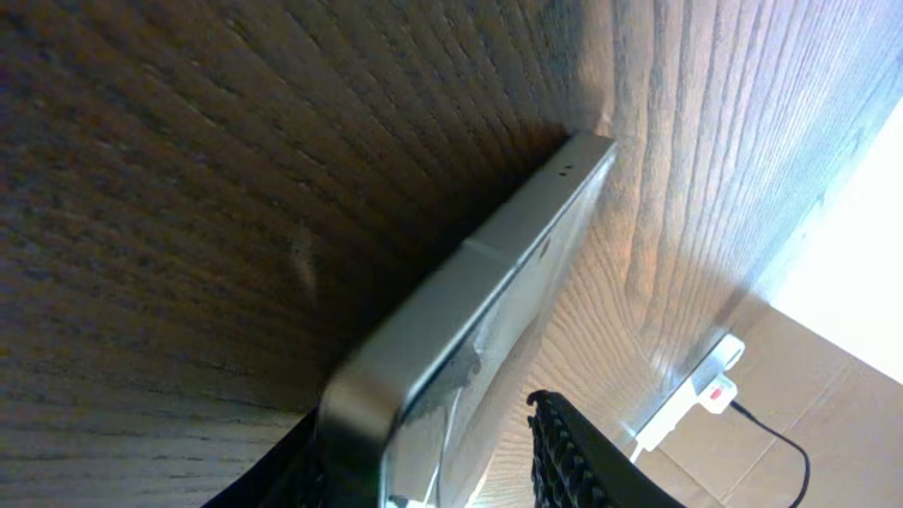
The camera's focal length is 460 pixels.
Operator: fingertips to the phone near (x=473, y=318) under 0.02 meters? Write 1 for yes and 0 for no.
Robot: 0
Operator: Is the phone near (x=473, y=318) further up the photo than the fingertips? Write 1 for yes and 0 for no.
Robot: 1
